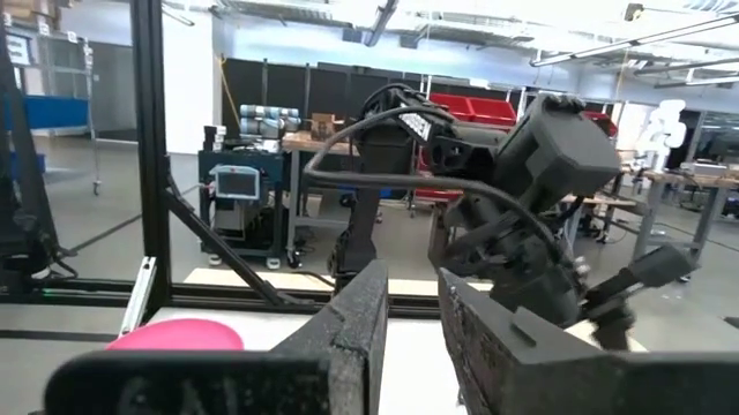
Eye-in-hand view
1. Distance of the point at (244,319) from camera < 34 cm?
no
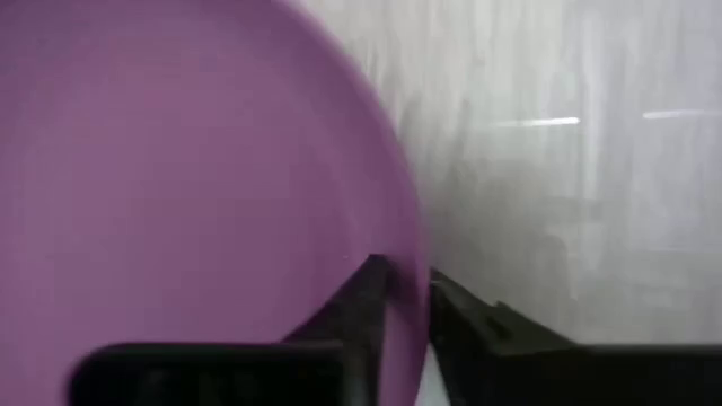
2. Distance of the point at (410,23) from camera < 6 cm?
no
